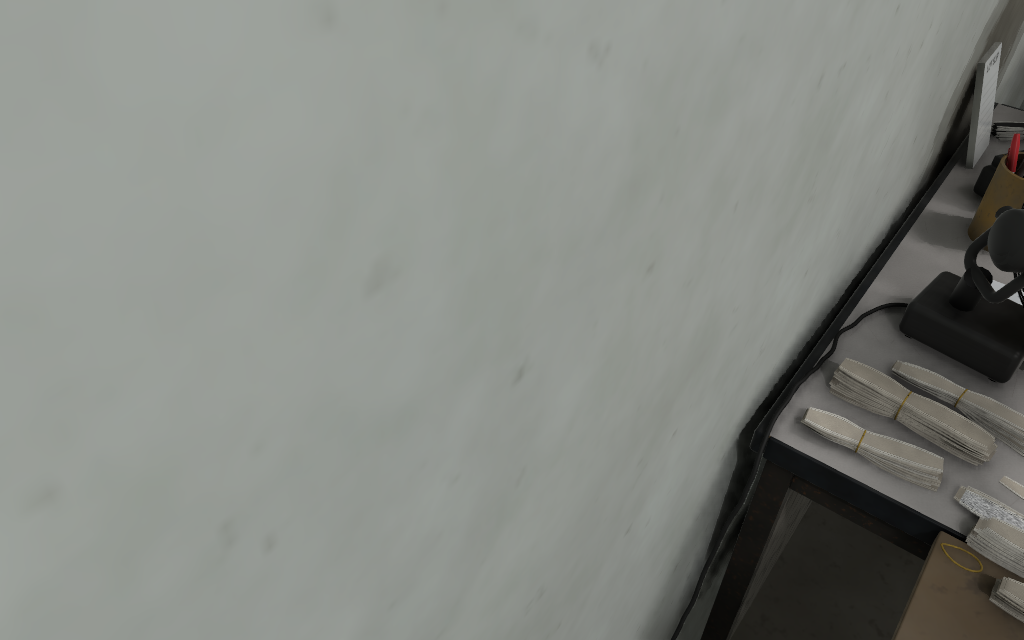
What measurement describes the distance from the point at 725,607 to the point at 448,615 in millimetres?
718

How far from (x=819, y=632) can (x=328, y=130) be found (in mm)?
1539

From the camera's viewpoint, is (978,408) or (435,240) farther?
(978,408)

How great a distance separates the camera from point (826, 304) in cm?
97.7

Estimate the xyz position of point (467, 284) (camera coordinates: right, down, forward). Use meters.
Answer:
(-0.015, -0.012, 0.281)

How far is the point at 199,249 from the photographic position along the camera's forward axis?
0.181 metres

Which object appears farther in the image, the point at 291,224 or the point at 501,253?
the point at 501,253

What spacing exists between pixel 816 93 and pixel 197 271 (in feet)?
1.534

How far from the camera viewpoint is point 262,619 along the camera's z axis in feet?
0.871

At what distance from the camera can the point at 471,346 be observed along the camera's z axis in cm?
30.2

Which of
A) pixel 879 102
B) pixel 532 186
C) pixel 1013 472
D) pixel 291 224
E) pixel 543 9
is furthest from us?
pixel 1013 472

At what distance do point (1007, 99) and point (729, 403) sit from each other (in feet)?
5.384

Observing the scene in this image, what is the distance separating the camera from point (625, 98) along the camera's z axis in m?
0.318

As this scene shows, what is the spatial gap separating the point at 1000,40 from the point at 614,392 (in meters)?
1.185

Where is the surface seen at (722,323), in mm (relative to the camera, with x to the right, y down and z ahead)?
(152, 3, 599)

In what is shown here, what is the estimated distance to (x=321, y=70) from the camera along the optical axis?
0.188 m

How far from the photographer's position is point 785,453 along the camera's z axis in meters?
0.823

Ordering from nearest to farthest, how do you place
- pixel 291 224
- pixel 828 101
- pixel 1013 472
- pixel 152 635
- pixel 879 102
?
pixel 291 224 → pixel 152 635 → pixel 828 101 → pixel 879 102 → pixel 1013 472

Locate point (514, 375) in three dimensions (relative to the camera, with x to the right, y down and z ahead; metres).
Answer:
(0.001, 0.023, 0.343)

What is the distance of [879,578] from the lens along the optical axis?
5.152ft

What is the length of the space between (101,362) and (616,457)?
388mm

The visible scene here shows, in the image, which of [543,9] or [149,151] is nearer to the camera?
[149,151]

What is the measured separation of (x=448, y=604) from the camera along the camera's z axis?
1.290 ft
